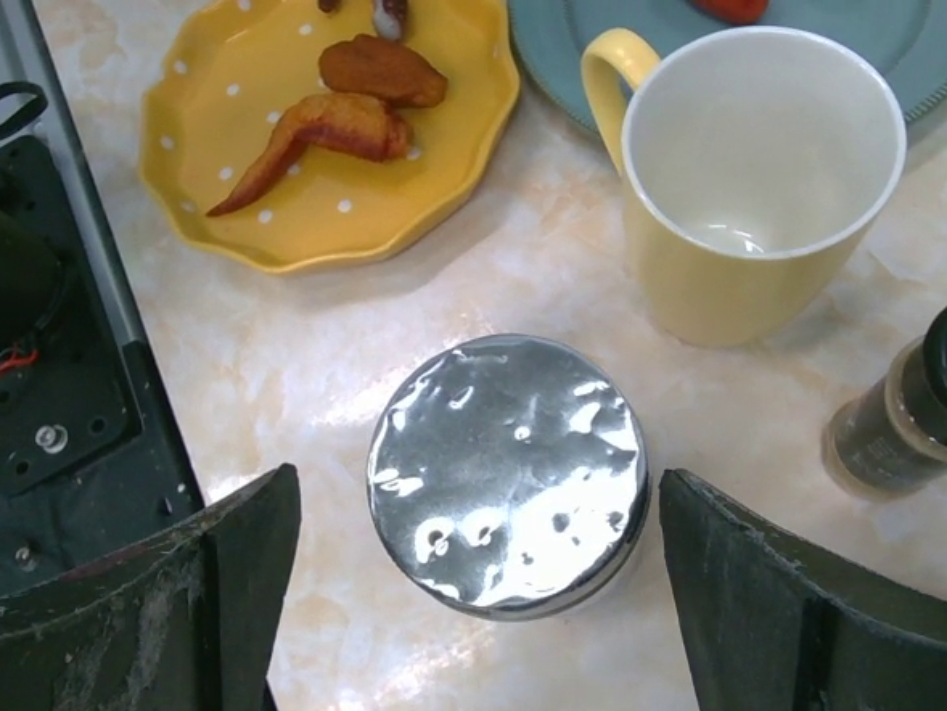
If you covered the left half of this photo with your hand, would most of the yellow mug still be visible?
yes
Suppose a radar at the camera lens pinged once. Would the echo off the silver-lidded jar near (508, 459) arrive after the echo off the yellow mug?
no
Suppose I rotate this shot 90° counterclockwise to make it portrait. Will the yellow mug sit higher or lower in the frame than the silver-lidded jar?
higher
Viewed upside down, would the yellow mug look higher in the photo than the silver-lidded jar?
no
Suppose a cable pulls the silver-lidded jar and the yellow mug toward the lens at the same speed. Does the silver-lidded jar arrive first?
yes
If the photo were a map with north at the top, would the yellow mug be north of the silver-lidded jar?
yes
